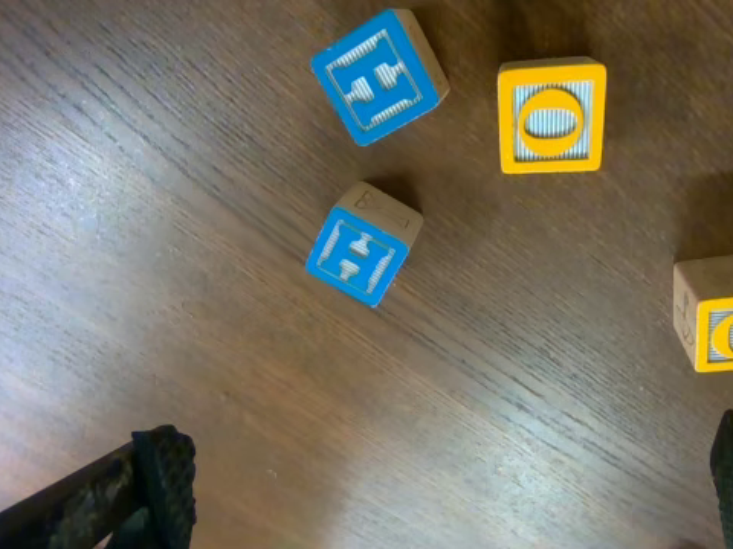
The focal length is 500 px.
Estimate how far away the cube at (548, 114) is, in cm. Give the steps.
Physical span ≈ 3.0 cm
Edges: (500, 116), (604, 113)
Apparent span = √((604 - 500)² + (116 - 113)²) = 104 px
Distance = focal length × physical span / apparent span = 500 × 3.0 / 104 = 14.4 cm
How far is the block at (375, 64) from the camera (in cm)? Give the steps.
Physical span ≈ 2.9 cm
Edges: (356, 30), (408, 122)
Apparent span = √((408 - 356)² + (122 - 30)²) = 106 px
Distance = focal length × physical span / apparent span = 500 × 2.9 / 106 = 13.7 cm
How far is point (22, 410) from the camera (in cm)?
29.2
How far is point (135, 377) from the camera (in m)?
0.27
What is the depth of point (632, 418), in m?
0.23
